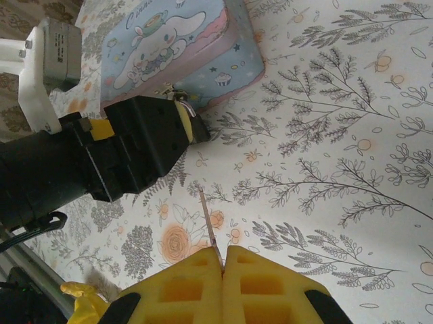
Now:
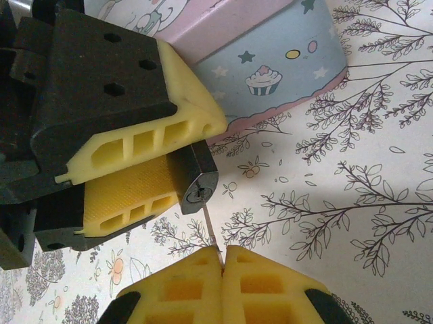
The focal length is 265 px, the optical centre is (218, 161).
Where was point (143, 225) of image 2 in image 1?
[181, 184]
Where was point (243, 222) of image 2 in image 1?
[245, 186]
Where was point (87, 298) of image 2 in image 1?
[143, 227]
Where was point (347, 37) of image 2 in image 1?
[315, 81]
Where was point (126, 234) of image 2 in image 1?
[169, 189]
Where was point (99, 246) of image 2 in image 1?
[149, 196]
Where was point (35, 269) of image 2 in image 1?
[98, 209]
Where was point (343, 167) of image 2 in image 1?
[300, 160]
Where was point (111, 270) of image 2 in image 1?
[160, 211]
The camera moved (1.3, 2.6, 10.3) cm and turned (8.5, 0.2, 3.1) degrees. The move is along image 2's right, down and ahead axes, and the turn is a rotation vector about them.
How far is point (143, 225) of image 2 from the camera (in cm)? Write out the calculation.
Same point in image 1: (181, 184)
Lens distortion: small
Without the rotation = (181, 184) rotated by (-8.5, -0.2, -3.1) degrees = (182, 227)
Parallax in x = 182 - 143 = 39 px
Pixels from centre = 182 - 218 = -36 px
Depth = (focal length × move right - pixels from centre × move ahead) / parallax = (265 × 1.3 - (-36) × 10.3) / 39 = (344.5 - (-370.8)) / 39 = 715.3 / 39 = 18.3 cm
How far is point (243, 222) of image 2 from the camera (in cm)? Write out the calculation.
Same point in image 1: (245, 186)
Lens distortion: small
Without the rotation = (245, 186) rotated by (-8.5, -0.2, -3.1) degrees = (247, 225)
Parallax in x = 247 - 243 = 4 px, too small to triangulate
Depth ≈ 14.0 cm
